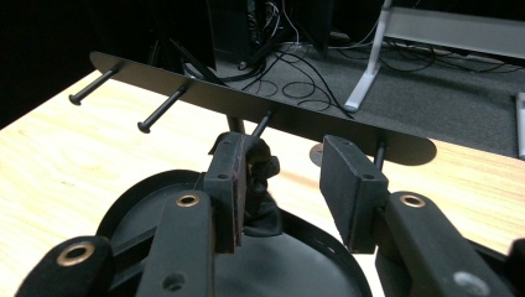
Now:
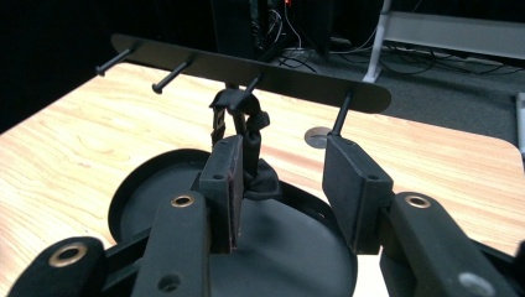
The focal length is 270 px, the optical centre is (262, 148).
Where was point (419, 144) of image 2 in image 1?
[433, 164]
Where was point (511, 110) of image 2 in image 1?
[512, 110]
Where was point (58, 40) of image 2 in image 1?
[43, 34]
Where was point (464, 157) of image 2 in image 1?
[483, 181]
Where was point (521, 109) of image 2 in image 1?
[521, 110]
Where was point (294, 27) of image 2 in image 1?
[291, 21]
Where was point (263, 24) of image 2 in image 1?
[259, 17]
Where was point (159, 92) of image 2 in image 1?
[146, 131]
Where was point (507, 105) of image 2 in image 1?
[507, 105]
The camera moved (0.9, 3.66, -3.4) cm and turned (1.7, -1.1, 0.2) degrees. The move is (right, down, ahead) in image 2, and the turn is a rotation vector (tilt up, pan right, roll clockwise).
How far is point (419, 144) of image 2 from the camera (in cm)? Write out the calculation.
In image 1: (433, 164)
Lens distortion: small
Corrected for the turn = (433, 164) rotated by (-1.7, 1.1, -0.2) degrees = (441, 172)
Disparity in y = 172 − 144 = 28 px
Pixels from centre = 172 − 148 = 24 px
Depth = (focal length × move down − pixels from centre × move ahead) / disparity = (270 × 3.66 − 24 × (-3.4)) / 28 = (988.2 − (-81.6)) / 28 = 1069.8 / 28 = 38.2 cm
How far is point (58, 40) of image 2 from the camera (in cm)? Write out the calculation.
In image 1: (43, 34)
Lens distortion: small
Corrected for the turn = (43, 34) rotated by (-1.7, 1.1, -0.2) degrees = (54, 46)
Disparity in y = 46 − 40 = 6 px, too small to triangulate
Estimated depth ≈ 106.2 cm
